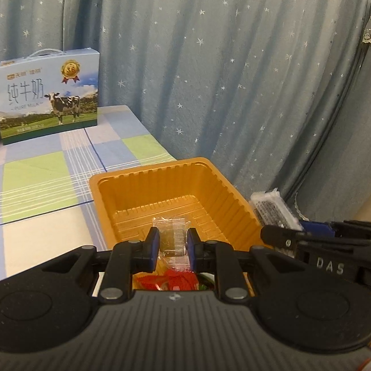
Need depth of the spot at pixel column 115, row 10 from the camera.
Answer:
17.9in
How far does the camera sit from the spot at pixel column 331, row 179?
Answer:
34.9in
Relative to the spot at pixel column 145, row 227, how far back does the spot at pixel column 227, row 91 sit?
Answer:
19.7in
Okay, the spot at pixel column 314, row 194 versus the spot at pixel column 239, row 20: which one's closer to the camera?
Answer:
the spot at pixel column 239, row 20
What's the depth of the spot at pixel column 82, row 226 in this frame?
Answer:
11.9in
